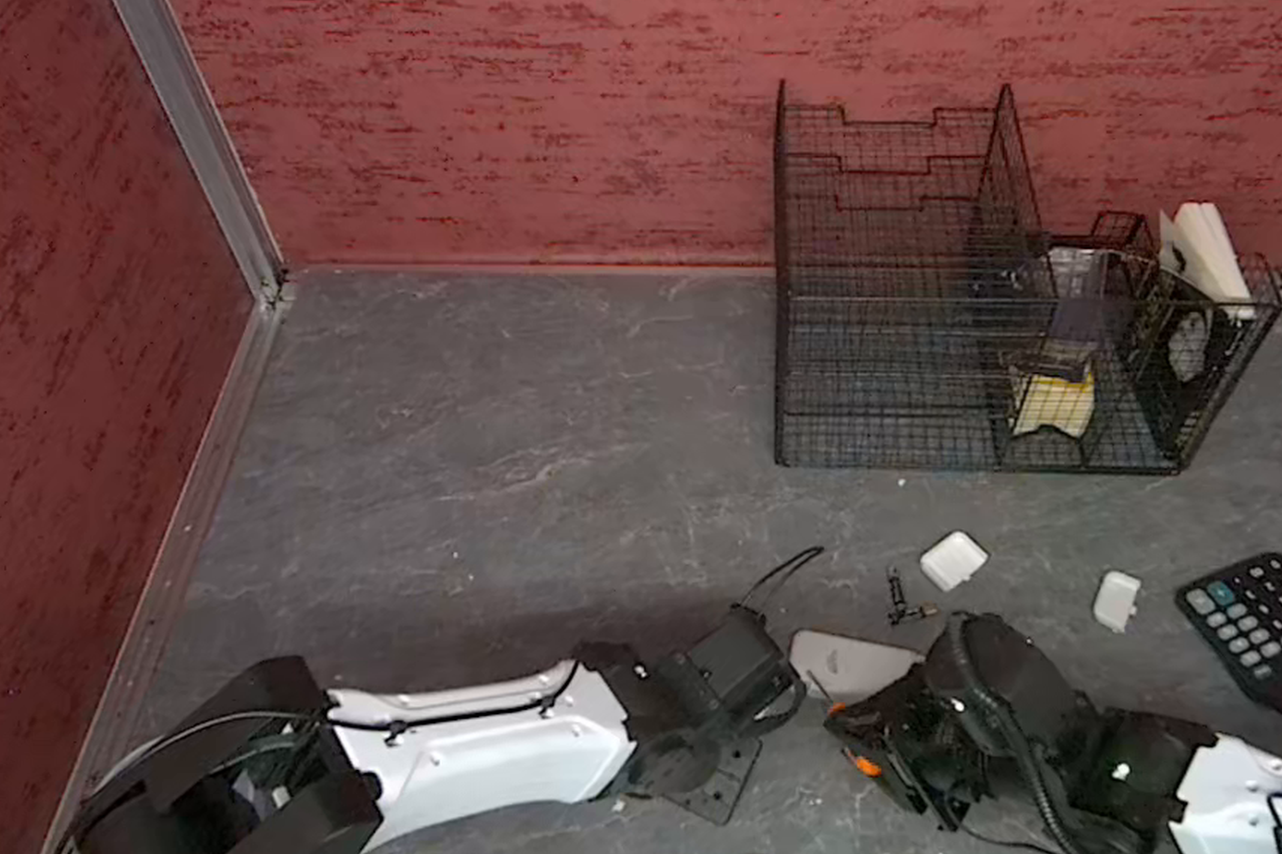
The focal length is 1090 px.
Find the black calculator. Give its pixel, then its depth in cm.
(1269, 622), 94.4 cm
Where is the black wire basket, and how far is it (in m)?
(926, 317), 1.205 m
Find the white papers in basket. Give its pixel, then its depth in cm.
(1194, 240), 99.3 cm
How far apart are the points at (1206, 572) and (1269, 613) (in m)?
0.06
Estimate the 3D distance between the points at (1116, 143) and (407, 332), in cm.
78.3
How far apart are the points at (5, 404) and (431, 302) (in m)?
0.45
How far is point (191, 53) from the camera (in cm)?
105.3
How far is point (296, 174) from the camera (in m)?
1.17
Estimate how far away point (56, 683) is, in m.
0.90
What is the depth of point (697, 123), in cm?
111.7
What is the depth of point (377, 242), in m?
1.25
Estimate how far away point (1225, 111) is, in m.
1.11
